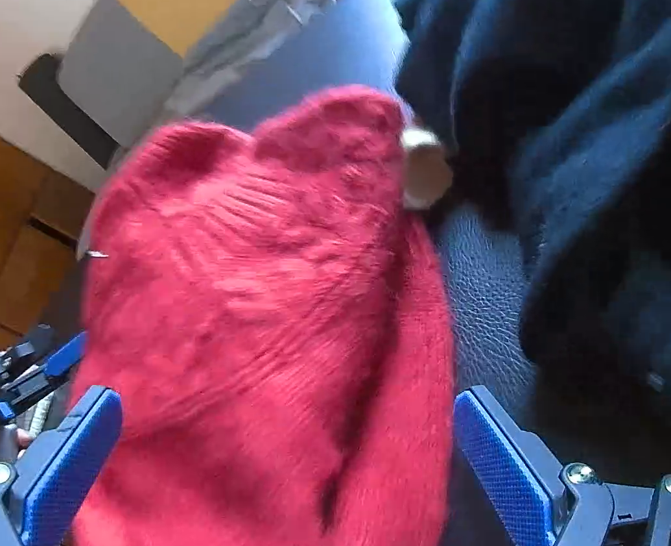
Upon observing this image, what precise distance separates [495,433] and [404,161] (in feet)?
0.401

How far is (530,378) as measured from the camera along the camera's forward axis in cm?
12.2

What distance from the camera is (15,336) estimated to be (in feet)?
3.319

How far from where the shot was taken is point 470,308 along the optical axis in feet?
0.495

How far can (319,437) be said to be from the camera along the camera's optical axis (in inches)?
5.56

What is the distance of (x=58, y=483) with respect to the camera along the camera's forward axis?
6.2cm

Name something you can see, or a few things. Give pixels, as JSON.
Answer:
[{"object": "dark navy garment", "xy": [611, 106]}]

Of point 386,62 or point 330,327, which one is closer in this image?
point 330,327

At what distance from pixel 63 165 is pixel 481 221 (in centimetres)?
179.4

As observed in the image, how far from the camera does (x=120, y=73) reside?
3.055ft

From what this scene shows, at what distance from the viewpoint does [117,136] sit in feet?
3.540

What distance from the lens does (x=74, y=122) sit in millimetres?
1081

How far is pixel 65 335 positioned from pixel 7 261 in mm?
883

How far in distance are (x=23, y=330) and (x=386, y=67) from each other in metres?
1.379

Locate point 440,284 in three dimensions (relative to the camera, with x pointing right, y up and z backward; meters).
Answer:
(0.044, -0.005, -0.164)

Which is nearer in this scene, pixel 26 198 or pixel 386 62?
pixel 386 62

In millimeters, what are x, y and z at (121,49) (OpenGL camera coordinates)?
(-584, 638, -878)

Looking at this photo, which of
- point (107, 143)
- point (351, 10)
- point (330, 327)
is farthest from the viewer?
point (107, 143)
